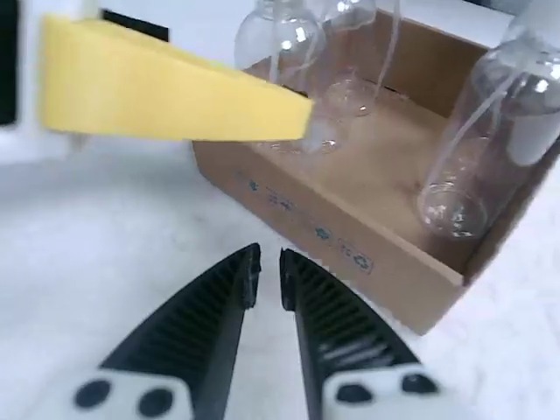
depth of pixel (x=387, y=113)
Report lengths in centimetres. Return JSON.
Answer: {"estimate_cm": 27.9}
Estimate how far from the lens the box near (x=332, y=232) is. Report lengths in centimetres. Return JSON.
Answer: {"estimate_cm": 17.8}
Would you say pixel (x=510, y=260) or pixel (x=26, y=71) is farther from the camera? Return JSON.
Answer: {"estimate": "pixel (x=510, y=260)"}
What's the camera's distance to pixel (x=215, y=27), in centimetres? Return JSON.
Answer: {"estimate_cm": 37.3}
